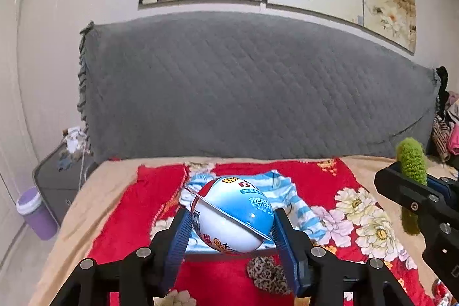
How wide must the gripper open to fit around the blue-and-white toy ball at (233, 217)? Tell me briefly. To fit around the blue-and-white toy ball at (233, 217), the fingers should spread 4.3 cm.
